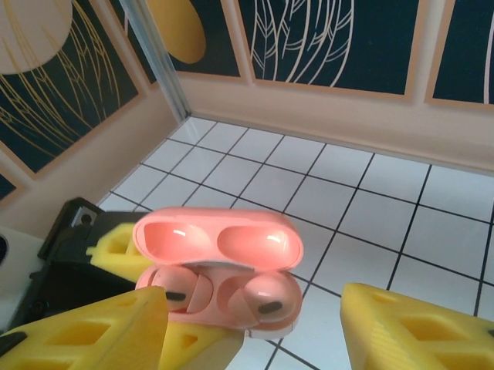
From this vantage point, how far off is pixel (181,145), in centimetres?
76.7 centimetres
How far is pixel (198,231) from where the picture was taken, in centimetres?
10.6 centimetres
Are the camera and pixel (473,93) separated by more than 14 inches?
Yes
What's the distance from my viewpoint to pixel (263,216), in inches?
3.9 inches
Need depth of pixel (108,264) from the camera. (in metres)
0.126 metres
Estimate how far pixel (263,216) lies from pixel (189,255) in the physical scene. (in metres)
0.032 metres
